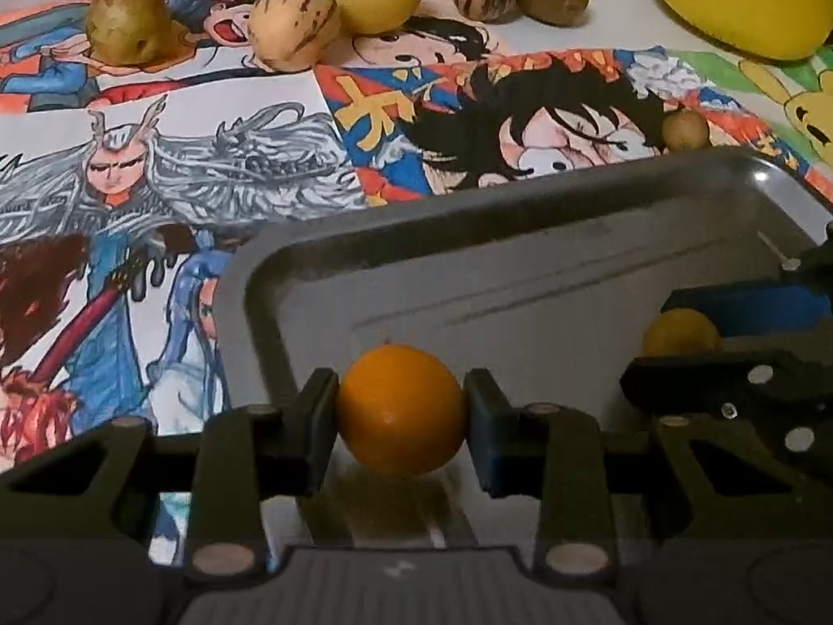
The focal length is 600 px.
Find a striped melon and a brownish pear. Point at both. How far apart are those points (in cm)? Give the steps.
Striped melon: pixel (294, 25), depth ≈ 30.2 cm
Brownish pear: pixel (127, 19), depth ≈ 29.9 cm
Difference in the image plane ≈ 9.8 cm
Depth difference = 30.2 - 29.9 = 0.3 cm
Straight-line distance = sqrt(difference in the image plane^2 + depth difference^2) = sqrt(9.8^2 + 0.3^2) = 9.8 cm
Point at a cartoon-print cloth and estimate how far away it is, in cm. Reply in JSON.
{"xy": [152, 179], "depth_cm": 25.6}
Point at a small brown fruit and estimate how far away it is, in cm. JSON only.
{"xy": [685, 128], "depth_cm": 29.4}
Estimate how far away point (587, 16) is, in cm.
44.1
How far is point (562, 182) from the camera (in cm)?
26.0
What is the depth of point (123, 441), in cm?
8.9
